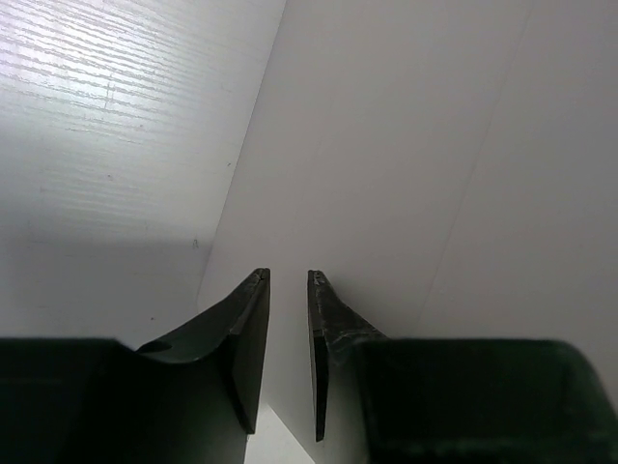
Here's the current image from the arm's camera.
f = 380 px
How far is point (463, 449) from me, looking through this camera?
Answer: Somewhere near 2.9 centimetres.
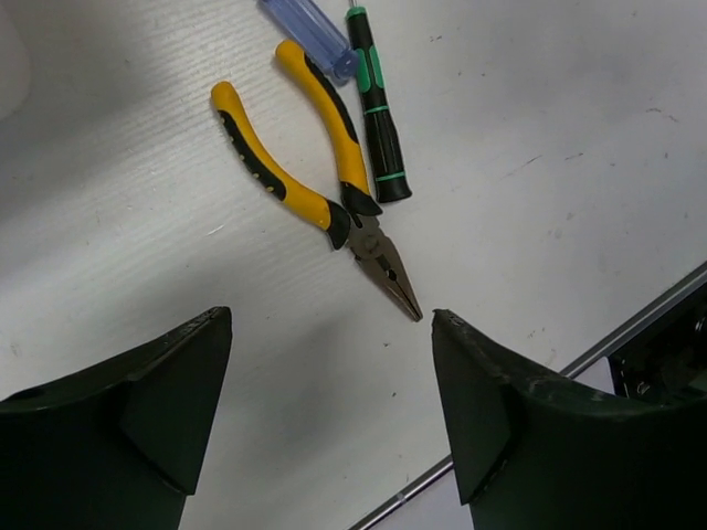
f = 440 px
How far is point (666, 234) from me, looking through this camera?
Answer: Somewhere near 33.8 centimetres.
